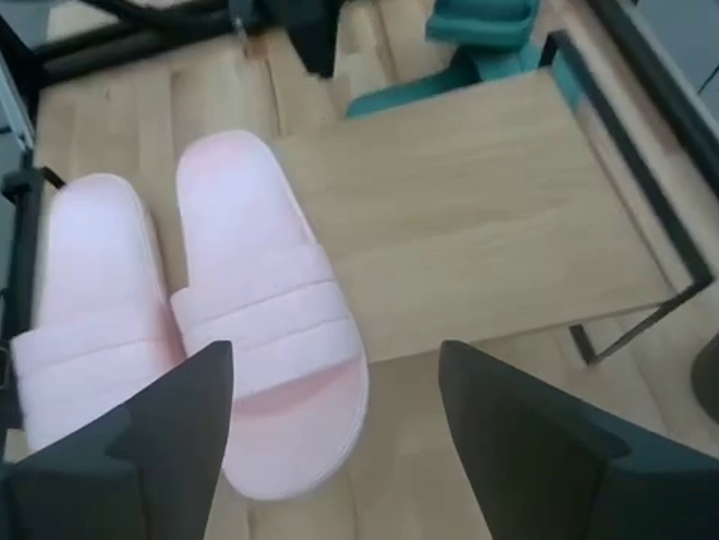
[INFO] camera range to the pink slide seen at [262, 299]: 10.8 inches
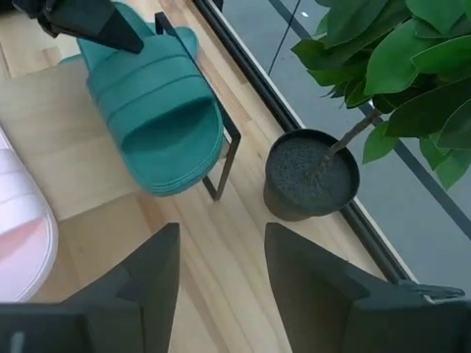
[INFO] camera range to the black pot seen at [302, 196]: 16.1 inches
